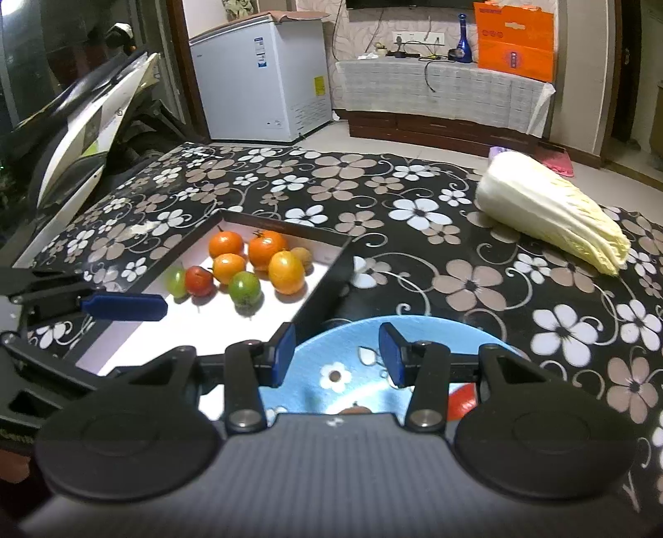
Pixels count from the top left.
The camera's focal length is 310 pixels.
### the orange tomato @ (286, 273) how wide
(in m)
0.032 m

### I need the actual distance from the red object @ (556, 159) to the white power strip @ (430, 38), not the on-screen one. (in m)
1.089 m

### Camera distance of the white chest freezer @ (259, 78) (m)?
1.642 m

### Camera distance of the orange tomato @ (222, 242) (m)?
0.301 m

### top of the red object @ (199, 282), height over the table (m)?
0.034 m

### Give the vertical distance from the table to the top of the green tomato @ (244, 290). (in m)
0.032 m

